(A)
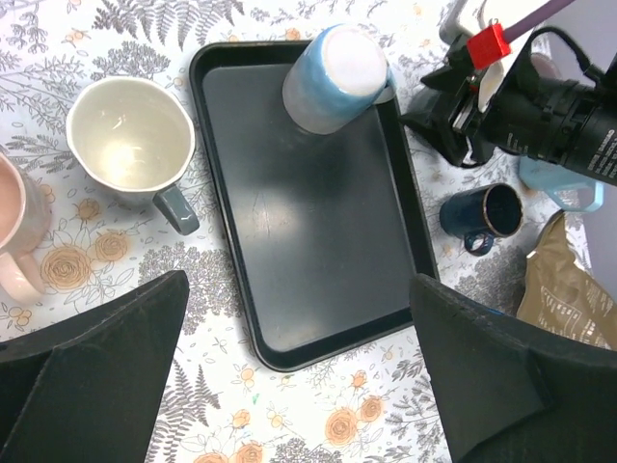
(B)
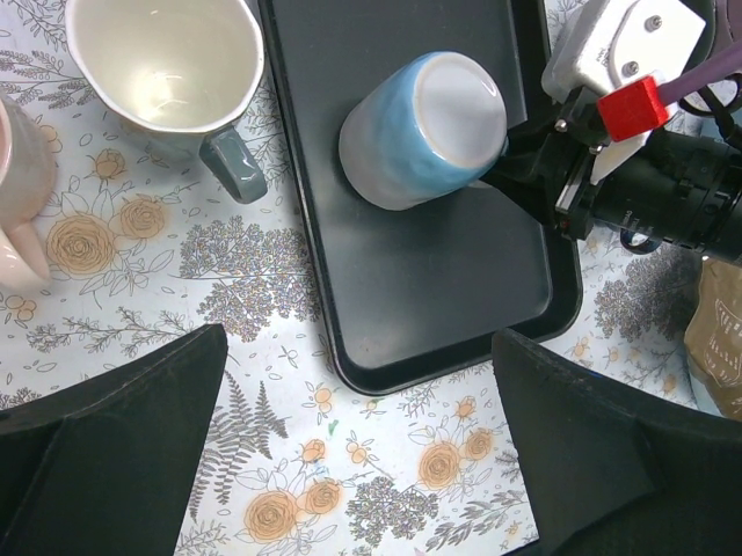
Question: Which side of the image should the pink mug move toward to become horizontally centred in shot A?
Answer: right

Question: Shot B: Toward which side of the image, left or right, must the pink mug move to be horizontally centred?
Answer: right

